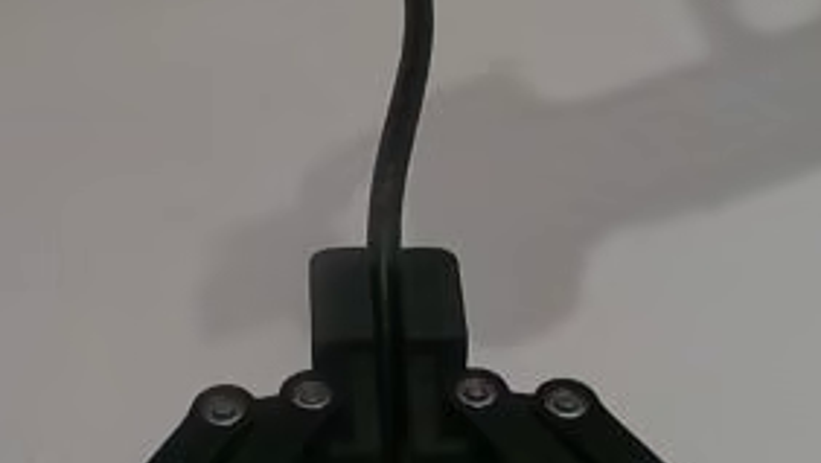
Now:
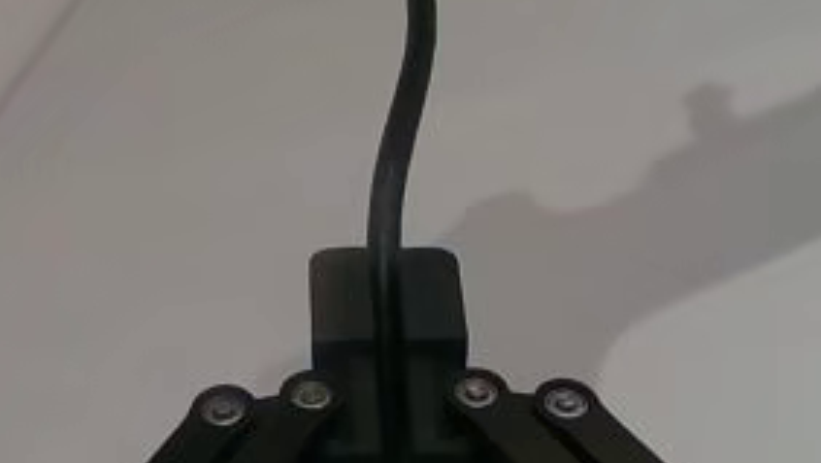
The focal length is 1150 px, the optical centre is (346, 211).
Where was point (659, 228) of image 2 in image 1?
[666, 137]
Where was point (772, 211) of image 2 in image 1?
[797, 128]
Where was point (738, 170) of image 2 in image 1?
[760, 78]
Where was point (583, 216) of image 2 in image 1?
[581, 116]
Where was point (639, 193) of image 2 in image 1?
[646, 95]
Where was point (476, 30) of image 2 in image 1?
out of view
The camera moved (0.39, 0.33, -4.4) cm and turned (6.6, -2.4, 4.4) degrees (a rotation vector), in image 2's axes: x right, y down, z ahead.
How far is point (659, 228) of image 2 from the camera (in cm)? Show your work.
Same point in image 1: (666, 137)
Lens distortion: small
With the camera's turn undone = (666, 137) rotated by (-6.6, 2.4, -4.4) degrees = (716, 243)
Shift in x = 716 - 659 = 57 px
Pixels from centre = 716 - 346 = 370 px
Depth = (focal length · move right - pixels from centre · move ahead) / shift = (1150 · 0.39 - 370 · (-4.4)) / 57 = (448.5 - (-1628)) / 57 = 2076.5 / 57 = 36.4 cm
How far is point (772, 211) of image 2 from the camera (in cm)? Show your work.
Same point in image 1: (797, 128)
Lens distortion: small
With the camera's turn undone = (797, 128) rotated by (-6.6, 2.4, -4.4) degrees = (849, 224)
Shift in x = 849 - 772 = 77 px
Pixels from centre = 849 - 346 = 503 px
Depth = (focal length · move right - pixels from centre · move ahead) / shift = (1150 · 0.39 - 503 · (-4.4)) / 77 = (448.5 - (-2213.2)) / 77 = 2661.7 / 77 = 34.6 cm
